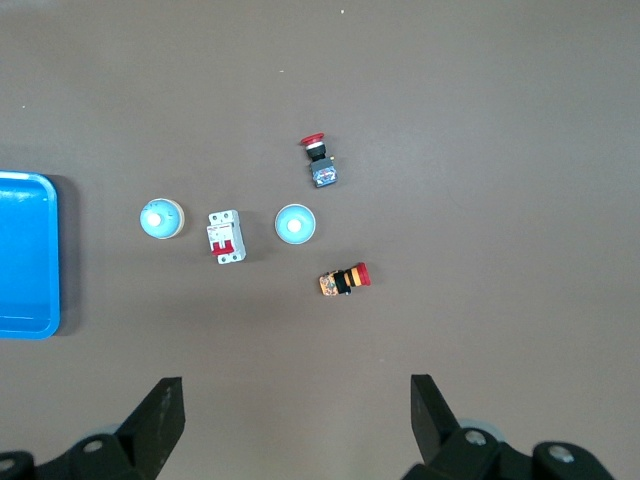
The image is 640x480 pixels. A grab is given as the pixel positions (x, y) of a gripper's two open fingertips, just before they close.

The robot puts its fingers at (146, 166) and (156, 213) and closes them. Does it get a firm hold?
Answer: No

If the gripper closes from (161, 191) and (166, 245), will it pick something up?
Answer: Yes

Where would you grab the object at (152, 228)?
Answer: [[160, 193], [170, 242]]

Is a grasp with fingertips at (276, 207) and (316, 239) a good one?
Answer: Yes

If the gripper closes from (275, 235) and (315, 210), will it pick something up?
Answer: Yes

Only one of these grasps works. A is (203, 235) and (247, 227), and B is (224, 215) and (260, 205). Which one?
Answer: A

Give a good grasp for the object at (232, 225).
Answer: [[208, 240], [245, 232]]

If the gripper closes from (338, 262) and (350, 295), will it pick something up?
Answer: Yes

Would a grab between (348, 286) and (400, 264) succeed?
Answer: No

